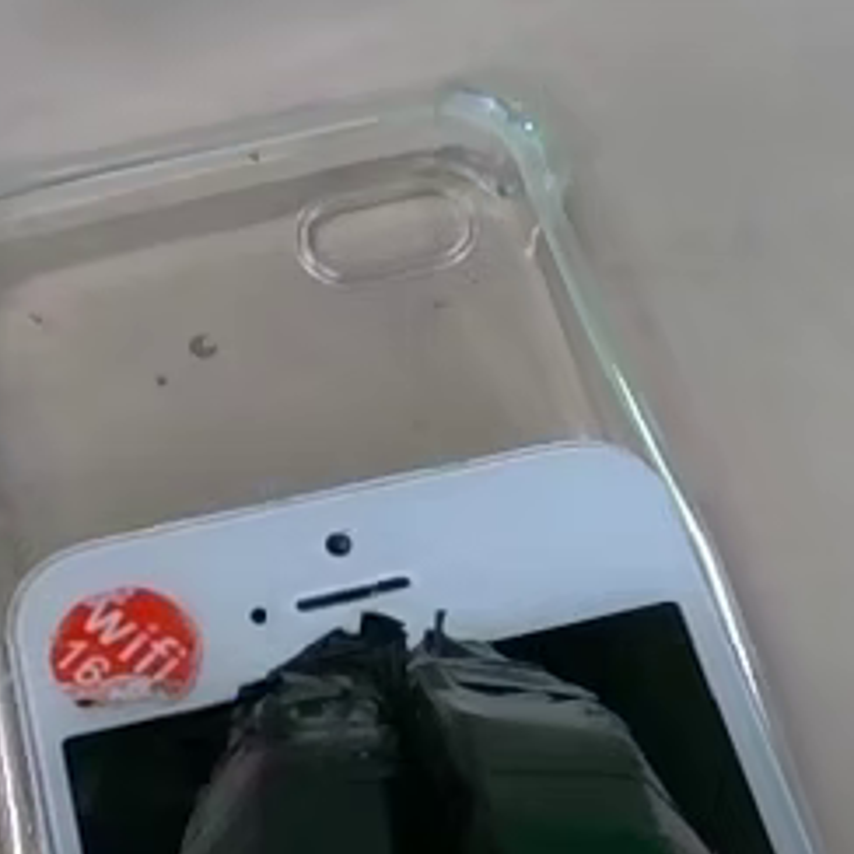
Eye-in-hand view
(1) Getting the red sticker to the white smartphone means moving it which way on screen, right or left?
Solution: right
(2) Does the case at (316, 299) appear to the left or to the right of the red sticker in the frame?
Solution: right
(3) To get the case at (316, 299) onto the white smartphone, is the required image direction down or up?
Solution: down
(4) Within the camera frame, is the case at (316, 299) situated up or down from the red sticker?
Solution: up
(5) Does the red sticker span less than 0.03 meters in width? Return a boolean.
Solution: true
